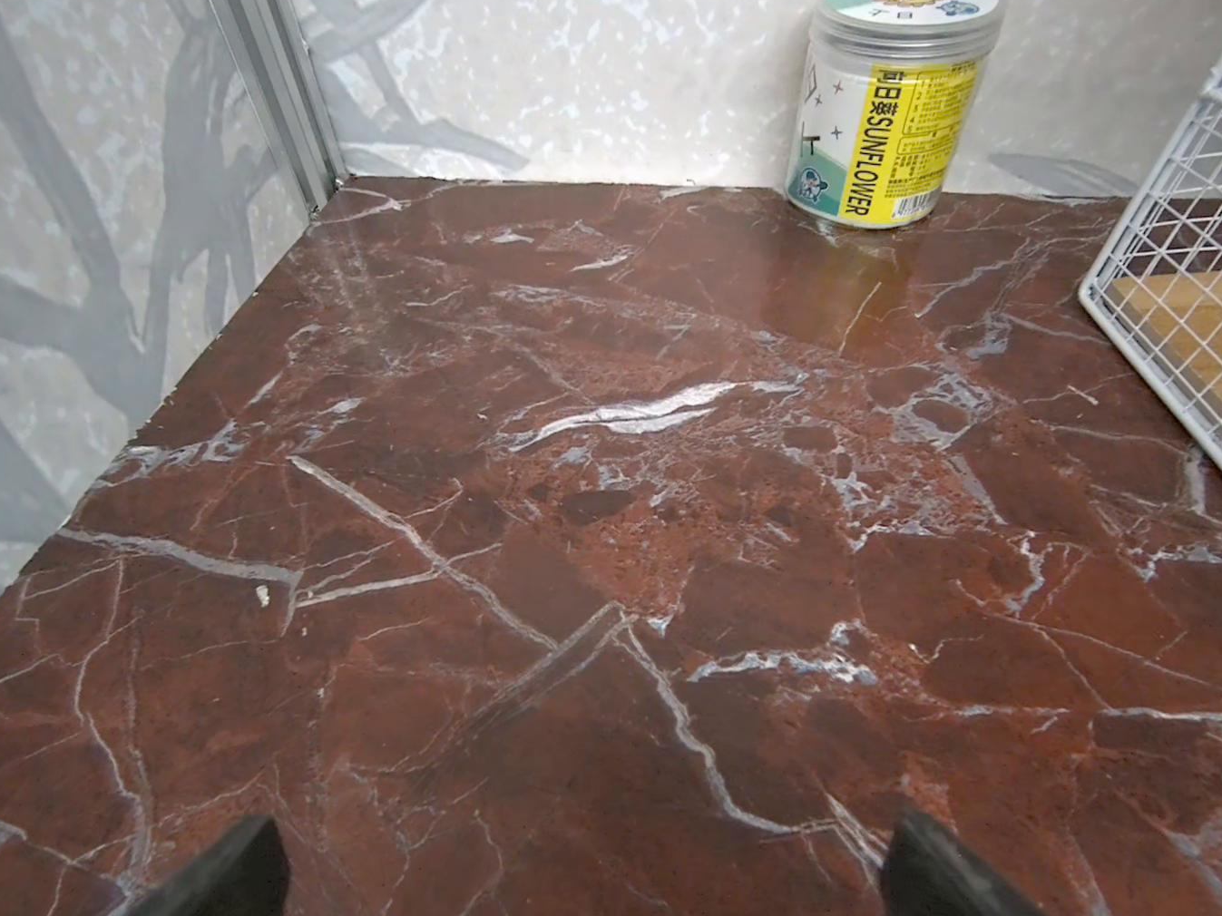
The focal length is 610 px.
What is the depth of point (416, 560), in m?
0.219
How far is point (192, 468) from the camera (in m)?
0.253
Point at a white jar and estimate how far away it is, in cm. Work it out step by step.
Pixel: (903, 32)
Opposite edges: (805, 68), (962, 121)
Apparent size = √((962 − 805)² + (121 − 68)²) = 166 px
Real size ≈ 7.9 cm
Distance from the camera = focal length × real size ÷ apparent size = 610 × 7.9 ÷ 166 = 29.0 cm
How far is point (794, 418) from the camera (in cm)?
24.9
